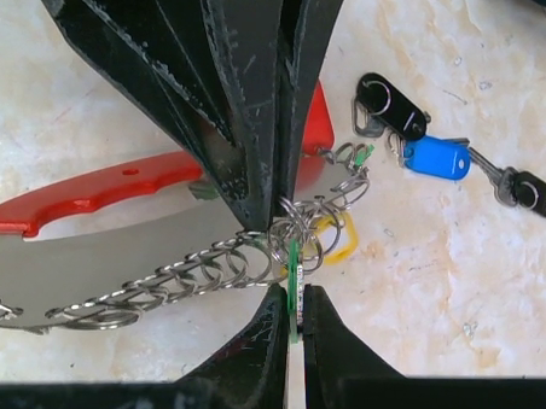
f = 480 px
[request] depth from camera for the spot at pixel (382, 185)
[reply] Estimated at 26.6 centimetres.
[request] Check whether the distance from the camera to the spot at pixel (51, 10) is below 6 centimetres.
[reply] No
[request] Would you say the spot at pixel (109, 332) is behind the spot at pixel (232, 4), depth-wise, from the camera's view?
[reply] Yes
[request] As seen in the photo, which lies farther from the camera: the spot at pixel (116, 146) or the spot at pixel (260, 23)?
[reply] Looks like the spot at pixel (116, 146).
